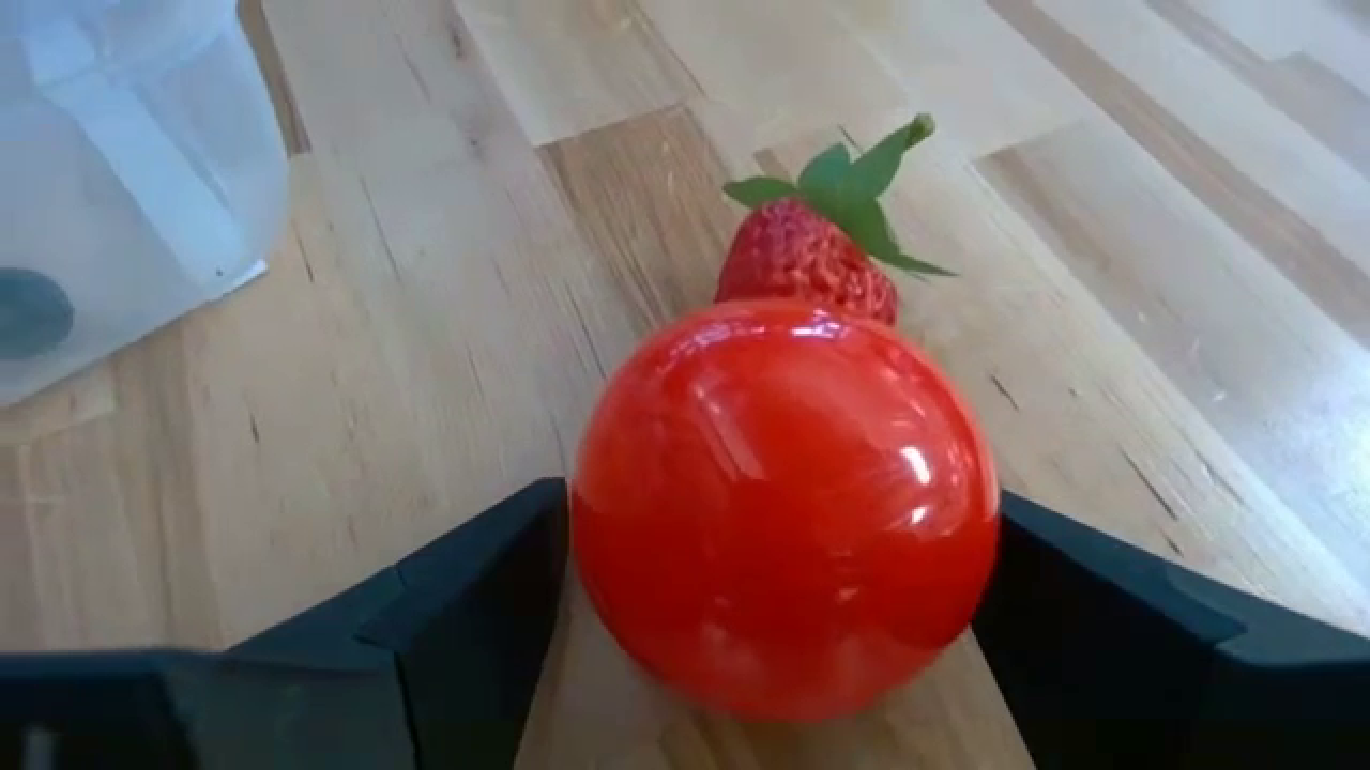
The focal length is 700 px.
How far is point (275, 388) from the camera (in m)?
0.12
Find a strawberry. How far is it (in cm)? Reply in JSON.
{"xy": [812, 244], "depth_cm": 10.7}
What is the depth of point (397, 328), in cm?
12.9
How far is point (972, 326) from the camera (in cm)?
13.8
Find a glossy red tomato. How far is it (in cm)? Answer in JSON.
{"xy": [780, 503], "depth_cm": 7.1}
